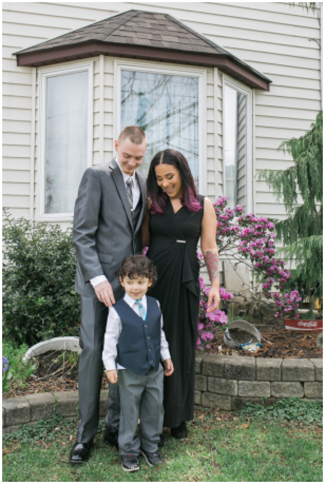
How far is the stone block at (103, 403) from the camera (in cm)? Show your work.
Edges: (104, 390), (103, 416)
Real size ≈ 20.5 cm
Size in the image = √((104 - 103)² + (416 - 390)²) = 26 px
Focal length ≈ 390 px
Distance from the camera = focal length · real size / size in the image = 390 · 20.5 / 26 = 307.5 cm
